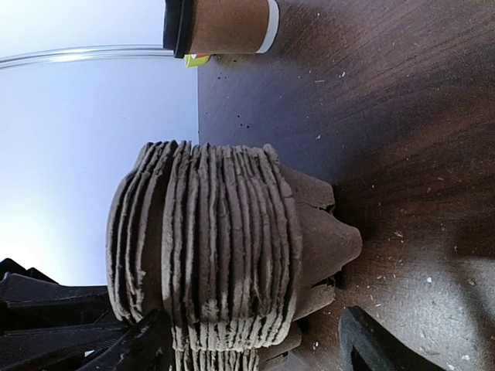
Q: How far left or right of the fingertips is the cup seen at <199, 26>?
A: 1.8 inches to the left
Q: what's the forward distance to the cup seen at <199, 26> from the fingertips along the gripper's pointing direction
A: around 6.6 inches
Q: For alignment with the cup seen at <199, 26>, how much vertical motion in the tool frame does the gripper need?
A: 5.2 inches up
